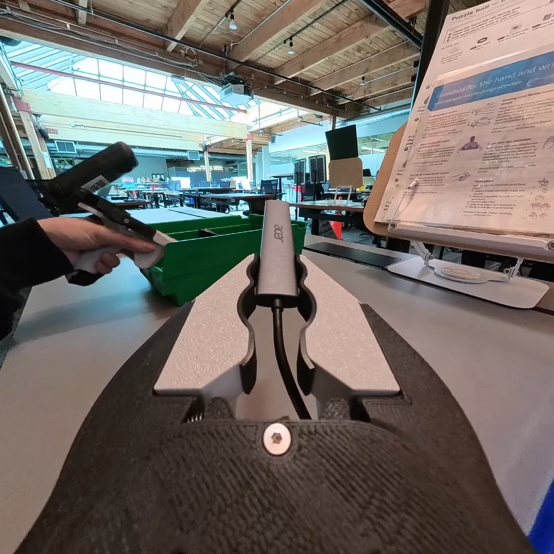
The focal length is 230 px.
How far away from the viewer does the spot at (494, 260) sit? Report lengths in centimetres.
around 161.2 cm

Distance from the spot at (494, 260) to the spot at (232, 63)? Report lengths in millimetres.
around 5876 mm

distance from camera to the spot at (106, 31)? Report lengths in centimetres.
around 375.9 cm

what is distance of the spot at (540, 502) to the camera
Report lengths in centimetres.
around 13.5 cm

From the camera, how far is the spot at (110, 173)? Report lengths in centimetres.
around 31.8 cm

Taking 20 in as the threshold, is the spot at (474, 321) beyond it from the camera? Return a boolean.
false

